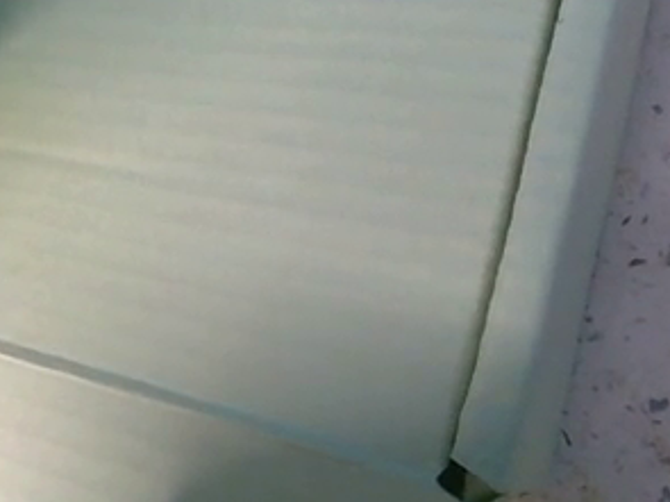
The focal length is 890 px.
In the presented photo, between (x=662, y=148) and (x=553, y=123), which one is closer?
(x=553, y=123)

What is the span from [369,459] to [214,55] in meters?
0.052

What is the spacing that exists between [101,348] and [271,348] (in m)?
0.022

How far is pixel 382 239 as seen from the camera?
96 millimetres

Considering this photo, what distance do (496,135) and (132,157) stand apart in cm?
4.4

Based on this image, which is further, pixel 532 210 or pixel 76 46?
pixel 76 46

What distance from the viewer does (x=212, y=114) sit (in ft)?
0.349

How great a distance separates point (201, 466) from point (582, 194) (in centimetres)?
5.0

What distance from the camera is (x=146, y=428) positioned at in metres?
0.100

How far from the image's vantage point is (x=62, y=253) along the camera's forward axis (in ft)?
0.358

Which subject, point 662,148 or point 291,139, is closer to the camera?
point 291,139

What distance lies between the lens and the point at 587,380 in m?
0.121

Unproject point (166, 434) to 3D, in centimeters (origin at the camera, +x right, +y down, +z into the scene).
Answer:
(-1.9, 2.1, 9.9)

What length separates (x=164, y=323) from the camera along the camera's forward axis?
0.102 m

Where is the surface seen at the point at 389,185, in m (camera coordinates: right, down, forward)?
(0.006, -0.007, 0.097)

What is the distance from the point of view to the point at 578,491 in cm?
11.8

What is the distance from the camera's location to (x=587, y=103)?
0.305ft

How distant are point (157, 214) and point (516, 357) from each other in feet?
0.148

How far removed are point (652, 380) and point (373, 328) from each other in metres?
0.046

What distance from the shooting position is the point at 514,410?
8.8 centimetres

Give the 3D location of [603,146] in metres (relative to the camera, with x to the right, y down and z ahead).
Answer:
(0.031, -0.012, 0.103)
